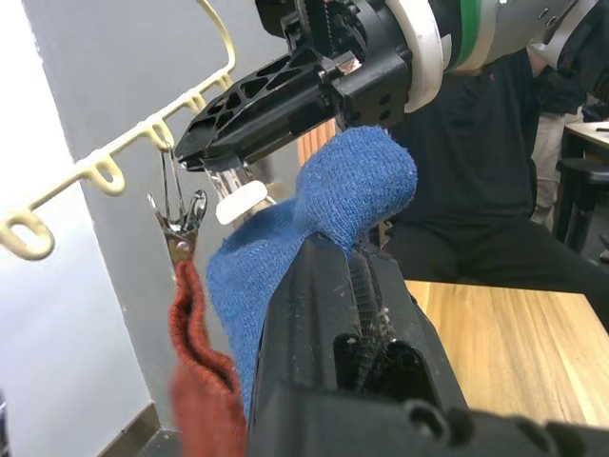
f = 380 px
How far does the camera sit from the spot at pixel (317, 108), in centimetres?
14.8
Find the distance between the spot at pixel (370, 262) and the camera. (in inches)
3.3
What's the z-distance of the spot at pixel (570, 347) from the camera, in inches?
13.4
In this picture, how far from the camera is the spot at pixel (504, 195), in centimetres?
94.8
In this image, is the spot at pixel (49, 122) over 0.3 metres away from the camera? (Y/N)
Y
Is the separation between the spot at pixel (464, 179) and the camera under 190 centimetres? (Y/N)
Y
